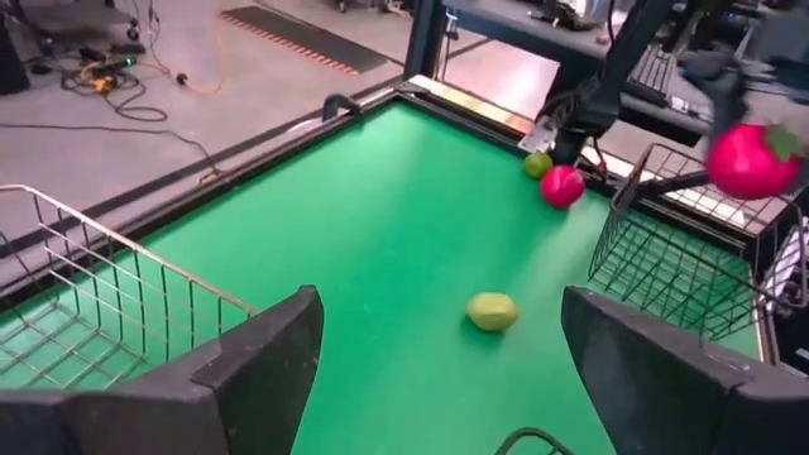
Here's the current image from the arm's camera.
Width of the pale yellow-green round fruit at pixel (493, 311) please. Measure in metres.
0.057 metres.
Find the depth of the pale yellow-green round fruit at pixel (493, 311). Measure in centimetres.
45.8 centimetres.
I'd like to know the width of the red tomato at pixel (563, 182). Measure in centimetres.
6.8 centimetres.
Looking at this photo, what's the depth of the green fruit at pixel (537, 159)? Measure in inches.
30.2 inches.
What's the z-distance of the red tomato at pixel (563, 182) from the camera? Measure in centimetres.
68.7 centimetres.
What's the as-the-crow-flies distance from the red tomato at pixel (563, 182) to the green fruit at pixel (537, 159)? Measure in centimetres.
9.6 centimetres.
